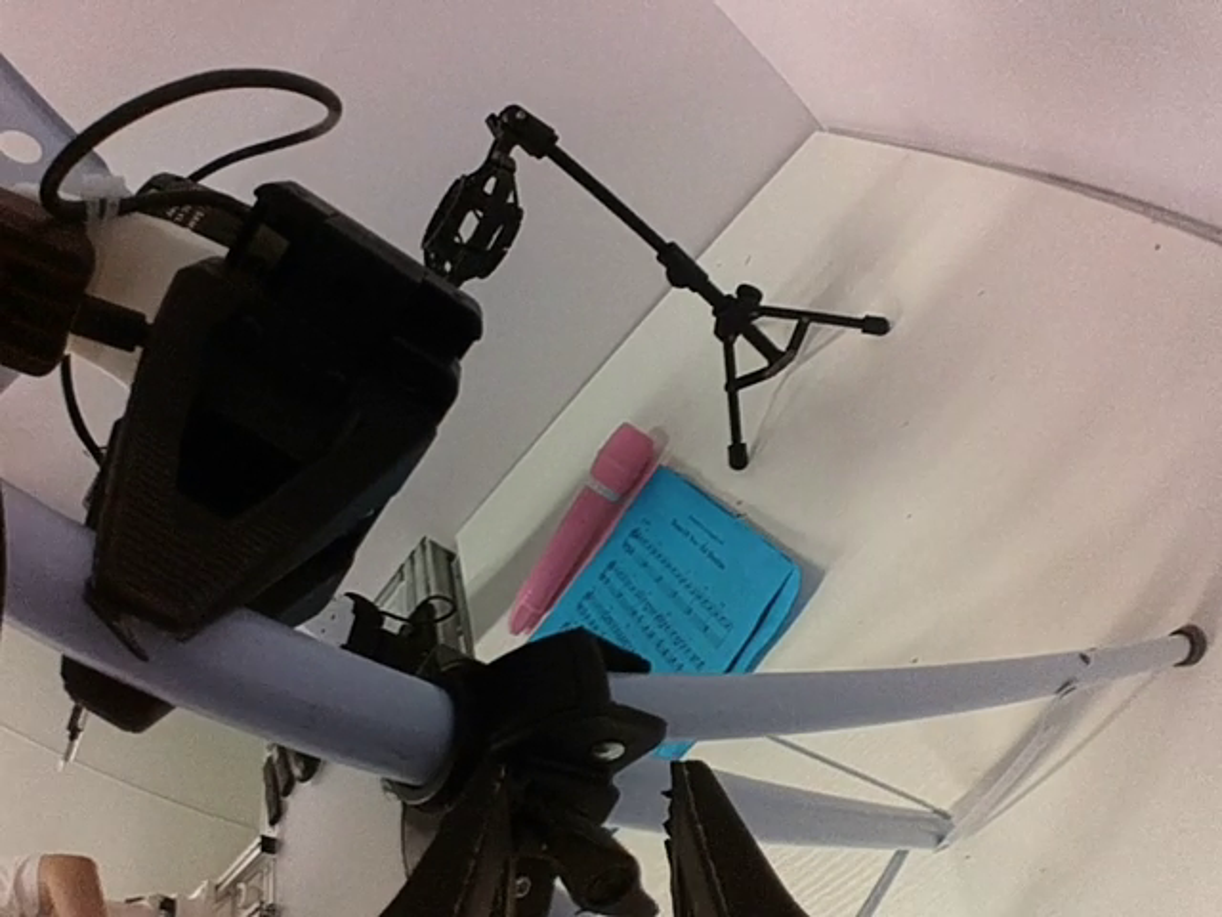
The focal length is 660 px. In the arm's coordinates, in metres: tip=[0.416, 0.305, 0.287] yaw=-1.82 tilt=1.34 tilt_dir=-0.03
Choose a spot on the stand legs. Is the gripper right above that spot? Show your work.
Stand legs: at (917, 690)
Going straight down, the gripper lands at: (996, 862)
Gap right in the image ≈ 0.035 m (measured parallel to the ground, though from here the point appears left of the landing spot)
Gap up in the image ≈ 0.026 m
Image right, in the arm's axes = (cos(yaw), sin(yaw)) = (cos(-1.82), sin(-1.82)) = (-0.247, -0.969)
Image up, in the arm's axes = (-sin(yaw), cos(yaw)) = (0.969, -0.247)
Move = gap right × image right + gap up × image up = 0.035 × (-0.247, -0.969) + 0.026 × (0.969, -0.247) = (0.017, -0.040) m
Goal = tip + move = (0.416, 0.305) + (0.017, -0.040) = (0.433, 0.265) m
Distance to move = √(0.017² + (-0.040)²) = 0.043 m
Lined up (within 0.02 m)? 0.043 ≥ 0.02, so no
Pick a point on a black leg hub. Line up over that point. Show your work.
Black leg hub: at (556, 734)
Going straight down, the gripper lands at: (996, 862)
Gap right in the image ≈ -0.002 m
Gap up in the image ≈ 0.010 m
Image right, in the arm's axes = (cos(yaw), sin(yaw)) = (cos(-1.82), sin(-1.82)) = (-0.247, -0.969)
Image up, in the arm's axes = (-sin(yaw), cos(yaw)) = (0.969, -0.247)
Move = gap right × image right + gap up × image up = -0.002 × (-0.247, -0.969) + 0.010 × (0.969, -0.247) = (0.010, -0.001) m
Goal = tip + move = (0.416, 0.305) + (0.010, -0.001) = (0.426, 0.304) m
Distance to move = √(0.010² + (-0.001)²) = 0.010 m
Already lined up (within 0.02 m)? 0.010 < 0.02, so yes
